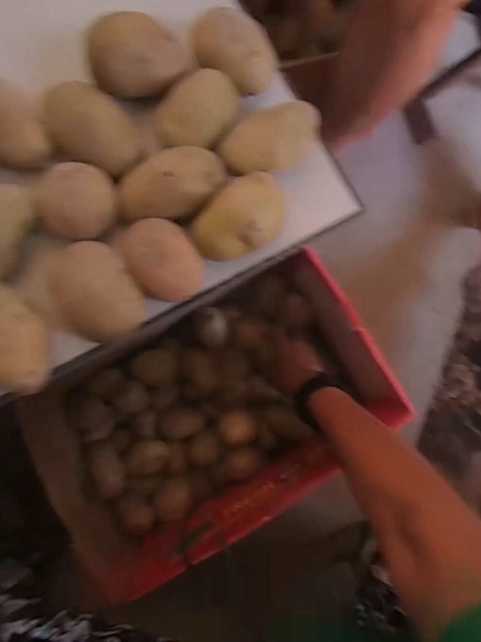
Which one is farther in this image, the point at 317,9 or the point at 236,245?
the point at 317,9

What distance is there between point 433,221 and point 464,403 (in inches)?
15.29

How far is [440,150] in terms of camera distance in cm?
76.4

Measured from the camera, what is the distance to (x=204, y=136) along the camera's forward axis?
0.309 m

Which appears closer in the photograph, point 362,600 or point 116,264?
point 116,264

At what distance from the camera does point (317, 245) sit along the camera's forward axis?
2.430 ft

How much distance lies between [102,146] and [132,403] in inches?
14.69

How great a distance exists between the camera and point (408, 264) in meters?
0.752

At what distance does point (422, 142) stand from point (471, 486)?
637 mm

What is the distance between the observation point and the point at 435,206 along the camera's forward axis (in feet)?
2.410

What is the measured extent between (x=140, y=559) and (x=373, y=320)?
557 mm

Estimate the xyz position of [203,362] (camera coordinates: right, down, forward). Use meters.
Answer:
(-0.054, 0.060, 0.575)

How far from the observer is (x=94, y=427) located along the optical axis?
1.804 ft

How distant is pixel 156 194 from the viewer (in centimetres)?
29.0

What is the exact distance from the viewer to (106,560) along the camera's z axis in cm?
43.5

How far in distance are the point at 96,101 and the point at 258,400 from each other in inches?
16.26

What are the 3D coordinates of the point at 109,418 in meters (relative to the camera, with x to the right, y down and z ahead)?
(-0.191, 0.142, 0.573)

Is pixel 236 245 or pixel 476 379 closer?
pixel 236 245

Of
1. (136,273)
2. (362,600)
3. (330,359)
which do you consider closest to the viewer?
(136,273)

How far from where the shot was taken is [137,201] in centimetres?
29.5

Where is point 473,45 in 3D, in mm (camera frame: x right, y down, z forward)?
(485, -574, 822)

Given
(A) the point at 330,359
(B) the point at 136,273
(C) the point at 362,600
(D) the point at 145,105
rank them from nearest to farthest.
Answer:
(B) the point at 136,273 → (D) the point at 145,105 → (C) the point at 362,600 → (A) the point at 330,359

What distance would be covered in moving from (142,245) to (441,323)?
2.121ft
